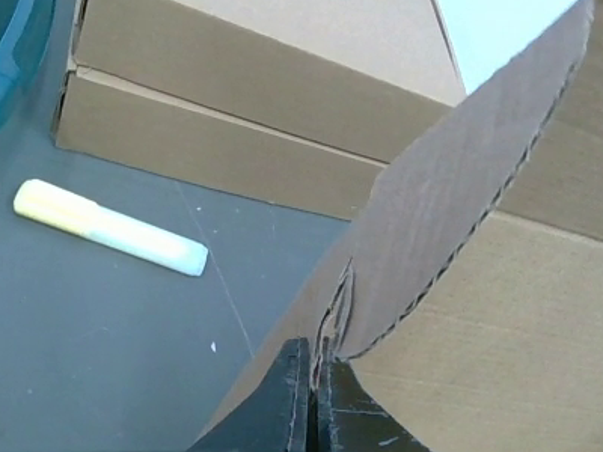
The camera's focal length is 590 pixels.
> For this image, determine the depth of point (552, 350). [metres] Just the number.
0.22
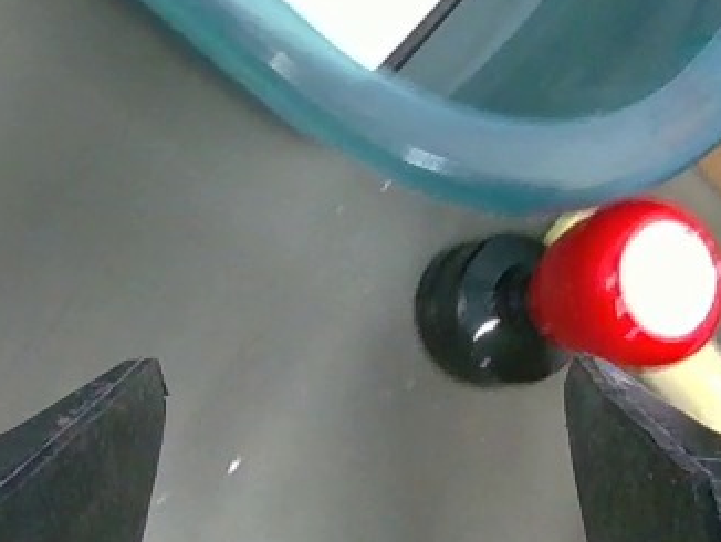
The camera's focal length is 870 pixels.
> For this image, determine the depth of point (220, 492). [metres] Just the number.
0.21
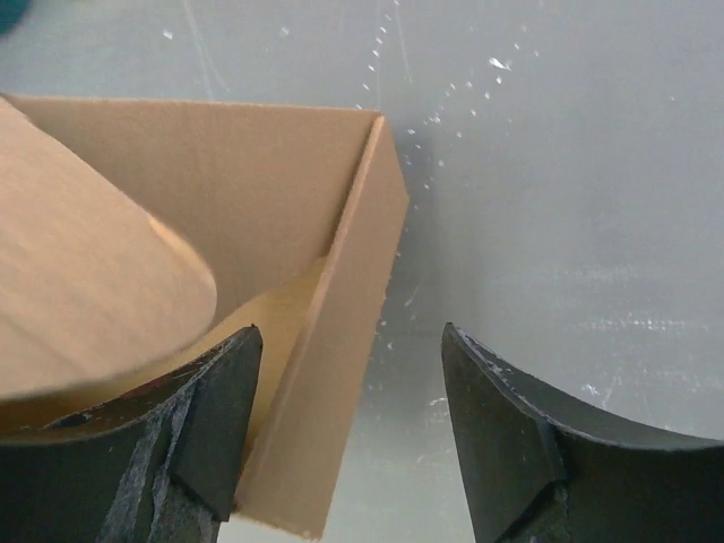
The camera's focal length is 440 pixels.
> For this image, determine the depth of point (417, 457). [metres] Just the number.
0.26
